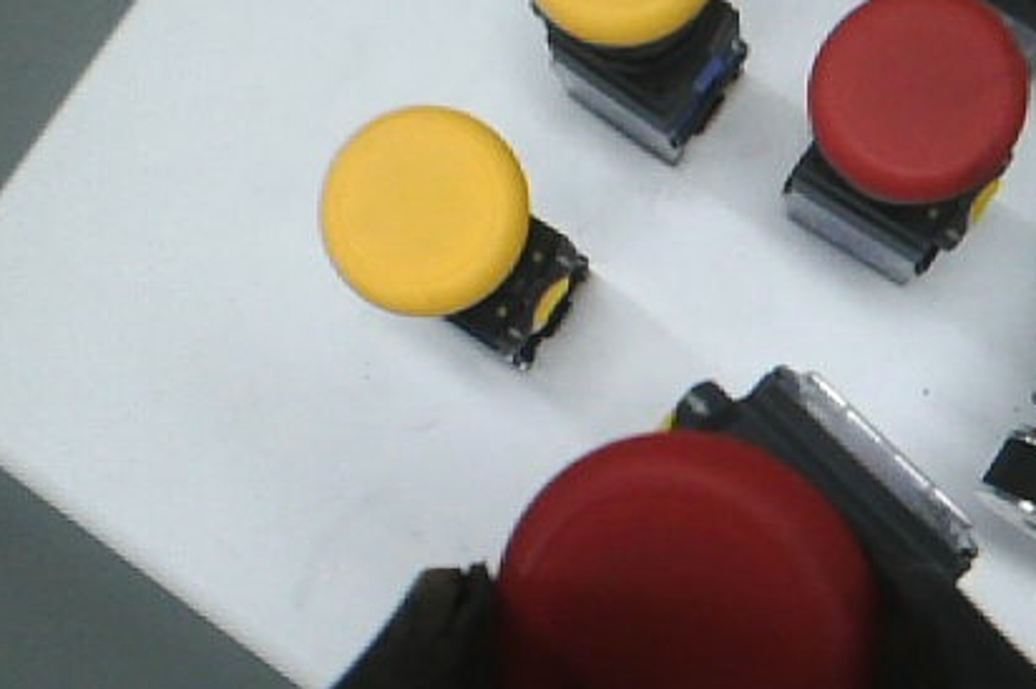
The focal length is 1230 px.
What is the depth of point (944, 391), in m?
0.28
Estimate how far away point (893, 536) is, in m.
0.20
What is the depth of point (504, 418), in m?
0.29
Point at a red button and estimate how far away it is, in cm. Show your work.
Position in the image: (685, 592)
Edge pixels: (501, 641), (873, 641)
Apparent size = 873 - 501 = 372 px
True size ~ 3.5 cm
Depth = focal length * true size / apparent size = 1230 * 3.5 / 372 = 11.6 cm
